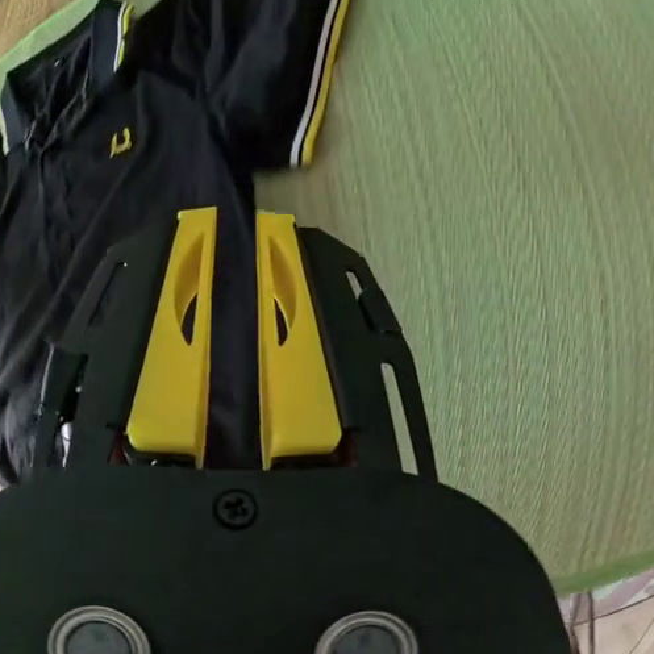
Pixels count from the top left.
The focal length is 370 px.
1. how far away is pixel column 427, row 20 from the camera in this shot
Answer in centimeters.
Approx. 21.1 centimetres
2. How long would a straight line from pixel column 509, row 191 to pixel column 454, row 303 be in centimeters?
Approx. 8.0 centimetres
3. what is distance of pixel column 232, row 358 to the camera
Answer in centimeters.
Approx. 27.0 centimetres
4. Find the depth of pixel column 411, row 140. Answer in centimeters.
Approx. 22.9 centimetres
5. Quick one: depth of pixel column 180, row 44 in centimeters?
Approx. 24.5 centimetres
